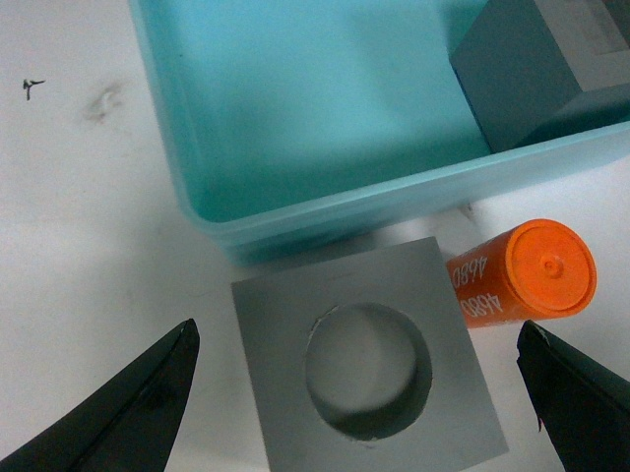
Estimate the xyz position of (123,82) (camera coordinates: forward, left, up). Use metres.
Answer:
(0.254, 0.125, 0.104)

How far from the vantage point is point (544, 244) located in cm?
17.5

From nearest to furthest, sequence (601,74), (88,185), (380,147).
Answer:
(601,74) → (88,185) → (380,147)

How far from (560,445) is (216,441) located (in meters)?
0.170

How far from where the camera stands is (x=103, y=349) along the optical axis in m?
0.210

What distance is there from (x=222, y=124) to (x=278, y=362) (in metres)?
0.167

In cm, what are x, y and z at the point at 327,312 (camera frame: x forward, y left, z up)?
(15.2, -0.5, -2.7)

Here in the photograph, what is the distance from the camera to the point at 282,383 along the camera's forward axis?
0.143m

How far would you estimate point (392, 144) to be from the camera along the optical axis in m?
0.268

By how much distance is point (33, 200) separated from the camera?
22.6cm

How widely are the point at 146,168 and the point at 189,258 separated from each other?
2.49 inches

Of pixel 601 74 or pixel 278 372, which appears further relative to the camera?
pixel 601 74

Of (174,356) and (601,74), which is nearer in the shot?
(174,356)

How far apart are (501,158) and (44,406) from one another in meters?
0.247

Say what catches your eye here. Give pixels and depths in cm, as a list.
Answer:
- cylinder [527, 274]: 16.9 cm
- round-recess cube [365, 369]: 15.1 cm

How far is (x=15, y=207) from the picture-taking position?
22.3 cm

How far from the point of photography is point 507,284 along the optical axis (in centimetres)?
17.1

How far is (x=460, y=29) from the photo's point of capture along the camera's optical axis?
0.308 m
